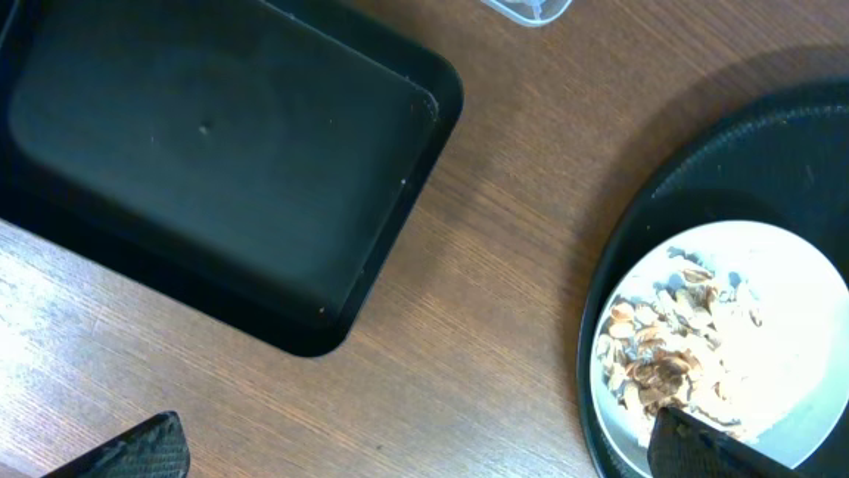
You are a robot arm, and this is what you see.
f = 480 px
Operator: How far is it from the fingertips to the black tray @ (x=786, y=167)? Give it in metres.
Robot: 0.355
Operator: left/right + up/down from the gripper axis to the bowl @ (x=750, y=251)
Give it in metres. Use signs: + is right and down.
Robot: (0.223, 0.060)
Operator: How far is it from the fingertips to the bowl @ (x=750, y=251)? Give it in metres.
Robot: 0.321
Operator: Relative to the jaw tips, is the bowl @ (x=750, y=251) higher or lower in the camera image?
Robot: higher
